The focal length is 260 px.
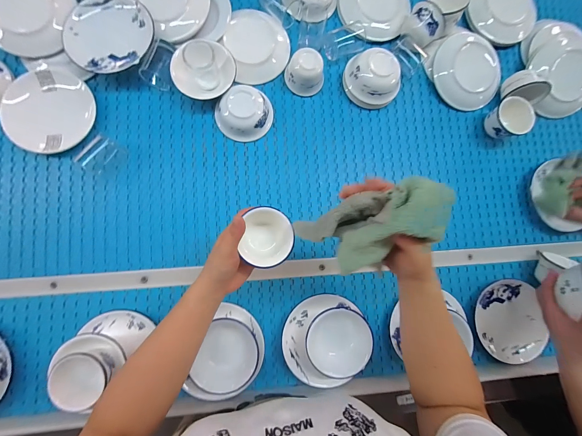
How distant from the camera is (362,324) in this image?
0.44 m

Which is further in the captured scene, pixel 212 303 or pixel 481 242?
pixel 481 242

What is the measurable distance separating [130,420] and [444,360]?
1.215 feet

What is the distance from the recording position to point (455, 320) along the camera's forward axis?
1.511ft

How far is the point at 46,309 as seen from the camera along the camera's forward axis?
440 millimetres

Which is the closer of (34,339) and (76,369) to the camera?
(76,369)

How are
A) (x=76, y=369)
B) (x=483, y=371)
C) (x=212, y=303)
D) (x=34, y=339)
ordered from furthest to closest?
(x=483, y=371), (x=34, y=339), (x=76, y=369), (x=212, y=303)

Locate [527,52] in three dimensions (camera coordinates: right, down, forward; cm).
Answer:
(51.9, -36.5, 56.4)

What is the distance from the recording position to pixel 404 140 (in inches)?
20.91

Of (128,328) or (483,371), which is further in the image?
(483,371)

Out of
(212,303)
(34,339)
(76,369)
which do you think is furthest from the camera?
(34,339)

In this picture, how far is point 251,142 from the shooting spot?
19.57 inches

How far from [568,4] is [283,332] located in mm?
1003

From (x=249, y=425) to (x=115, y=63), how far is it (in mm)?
592

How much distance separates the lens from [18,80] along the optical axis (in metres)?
0.46

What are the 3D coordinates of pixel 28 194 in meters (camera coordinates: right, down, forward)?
(-0.470, -0.042, 0.458)

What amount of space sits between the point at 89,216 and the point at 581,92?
1.02 m

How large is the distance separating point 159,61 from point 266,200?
0.33 meters

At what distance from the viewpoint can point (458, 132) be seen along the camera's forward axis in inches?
21.54

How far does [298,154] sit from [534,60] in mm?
551

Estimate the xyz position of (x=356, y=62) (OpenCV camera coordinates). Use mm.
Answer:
(126, -298, 493)

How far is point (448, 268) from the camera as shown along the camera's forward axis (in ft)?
1.69

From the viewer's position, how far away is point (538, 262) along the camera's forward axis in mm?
513
